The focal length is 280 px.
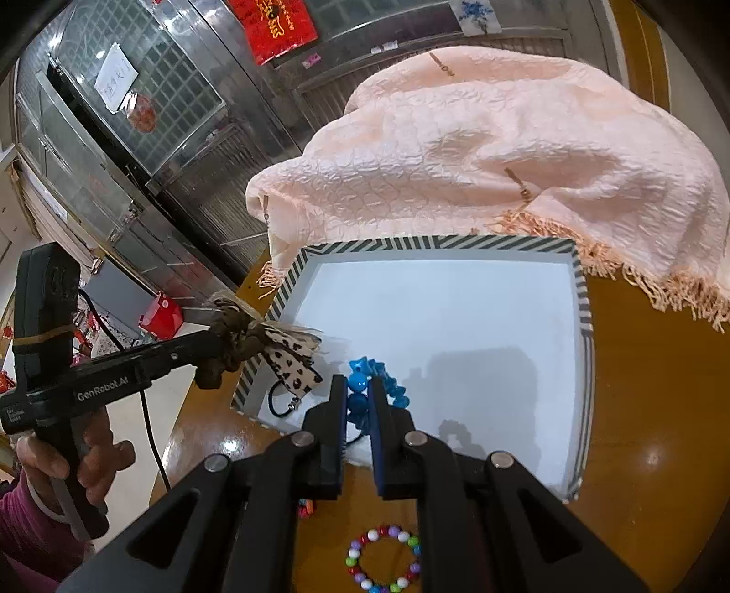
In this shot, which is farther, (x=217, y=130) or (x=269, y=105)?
(x=217, y=130)

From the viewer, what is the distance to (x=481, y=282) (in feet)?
0.858

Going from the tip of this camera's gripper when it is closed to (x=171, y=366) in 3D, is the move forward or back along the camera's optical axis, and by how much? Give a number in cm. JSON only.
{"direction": "forward", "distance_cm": 2.4}

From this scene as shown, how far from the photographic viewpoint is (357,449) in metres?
0.229

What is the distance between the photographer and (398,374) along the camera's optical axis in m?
0.252

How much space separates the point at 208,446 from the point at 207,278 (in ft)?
4.476

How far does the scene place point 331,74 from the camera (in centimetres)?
44.3

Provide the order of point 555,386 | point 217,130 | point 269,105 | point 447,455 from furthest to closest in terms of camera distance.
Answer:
point 217,130, point 269,105, point 555,386, point 447,455

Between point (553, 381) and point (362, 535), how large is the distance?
0.204m

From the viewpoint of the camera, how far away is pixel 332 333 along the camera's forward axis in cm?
31.2

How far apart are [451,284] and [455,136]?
0.180 metres

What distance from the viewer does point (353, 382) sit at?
0.124 meters

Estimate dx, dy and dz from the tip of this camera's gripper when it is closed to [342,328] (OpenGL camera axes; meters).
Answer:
(-0.013, 0.018, -0.181)

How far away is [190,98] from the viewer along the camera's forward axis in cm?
54.5

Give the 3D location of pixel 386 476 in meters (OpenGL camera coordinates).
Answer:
(0.009, -0.046, -0.068)

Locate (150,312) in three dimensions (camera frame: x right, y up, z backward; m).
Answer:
(-1.959, -0.009, -2.192)

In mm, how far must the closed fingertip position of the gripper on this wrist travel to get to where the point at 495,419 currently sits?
138

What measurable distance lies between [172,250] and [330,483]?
5.031 feet

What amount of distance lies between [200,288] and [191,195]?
2.924 ft

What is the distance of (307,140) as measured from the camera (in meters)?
0.628

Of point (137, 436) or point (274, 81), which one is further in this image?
point (137, 436)

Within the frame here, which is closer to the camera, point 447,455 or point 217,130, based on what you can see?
point 447,455

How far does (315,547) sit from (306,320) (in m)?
0.257

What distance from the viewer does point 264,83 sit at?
48.5 centimetres

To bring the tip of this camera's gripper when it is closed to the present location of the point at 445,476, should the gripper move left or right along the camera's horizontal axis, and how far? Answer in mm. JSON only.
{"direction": "right", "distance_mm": 23}

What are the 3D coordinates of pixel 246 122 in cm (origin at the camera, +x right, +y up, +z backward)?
(-29.6, 52.7, -60.6)

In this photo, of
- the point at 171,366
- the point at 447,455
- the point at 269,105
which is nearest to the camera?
the point at 447,455
